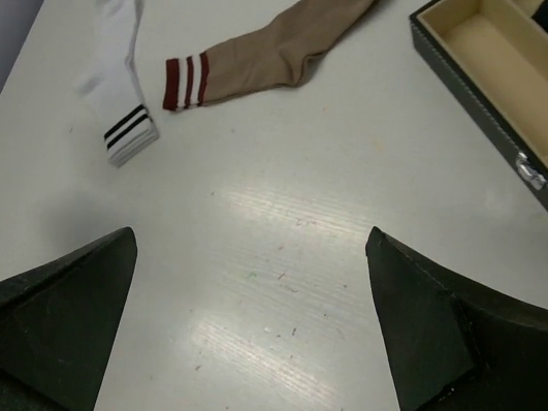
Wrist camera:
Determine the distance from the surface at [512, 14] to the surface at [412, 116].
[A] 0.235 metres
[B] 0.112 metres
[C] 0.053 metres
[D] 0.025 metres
B
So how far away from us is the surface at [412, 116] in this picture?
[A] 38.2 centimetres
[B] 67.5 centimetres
A
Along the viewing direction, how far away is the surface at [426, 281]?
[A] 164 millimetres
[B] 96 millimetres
B
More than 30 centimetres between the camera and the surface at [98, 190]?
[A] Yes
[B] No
A
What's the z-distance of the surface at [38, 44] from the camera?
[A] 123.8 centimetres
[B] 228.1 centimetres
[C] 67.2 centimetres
C
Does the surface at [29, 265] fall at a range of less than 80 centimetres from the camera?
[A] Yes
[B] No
A
